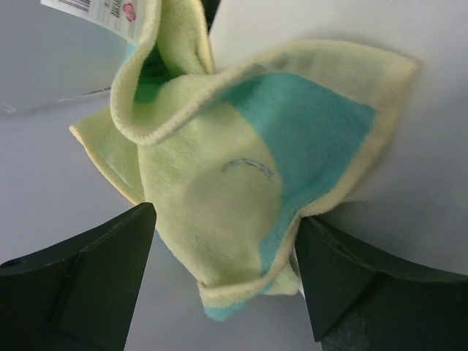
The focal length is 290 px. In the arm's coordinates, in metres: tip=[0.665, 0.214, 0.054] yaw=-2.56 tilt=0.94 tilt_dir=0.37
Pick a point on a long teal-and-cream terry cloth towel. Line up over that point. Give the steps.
Long teal-and-cream terry cloth towel: pixel (239, 151)
Going straight down, the gripper lands at: (238, 203)
Offset right in the image ≈ -0.015 m
Offset up in the image ≈ 0.021 m
Image right, in the arm's axes = (cos(yaw), sin(yaw)) = (cos(-2.56), sin(-2.56)) = (-0.836, -0.549)
Image up, in the arm's axes = (-sin(yaw), cos(yaw)) = (0.549, -0.836)
Move = offset right × image right + offset up × image up = -0.015 × (-0.836, -0.549) + 0.021 × (0.549, -0.836) = (0.024, -0.009) m
New position = tip + move = (0.665, 0.214) + (0.024, -0.009) = (0.689, 0.205) m
Distance to move = √(0.024² + (-0.009)²) = 0.026 m
Already lined up (within 0.02 m)? 0.026 ≥ 0.02, so no
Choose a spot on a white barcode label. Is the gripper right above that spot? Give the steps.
White barcode label: pixel (121, 16)
Going straight down, the gripper lands at: (238, 203)
Offset right in the image ≈ -0.090 m
Offset up in the image ≈ 0.076 m
Image right, in the arm's axes = (cos(yaw), sin(yaw)) = (cos(-2.56), sin(-2.56)) = (-0.836, -0.549)
Image up, in the arm's axes = (-sin(yaw), cos(yaw)) = (0.549, -0.836)
Move = offset right × image right + offset up × image up = -0.090 × (-0.836, -0.549) + 0.076 × (0.549, -0.836) = (0.117, -0.014) m
New position = tip + move = (0.665, 0.214) + (0.117, -0.014) = (0.782, 0.200) m
Distance to move = √(0.117² + (-0.014)²) = 0.118 m
Lined up (within 0.02 m)? 0.118 ≥ 0.02, so no
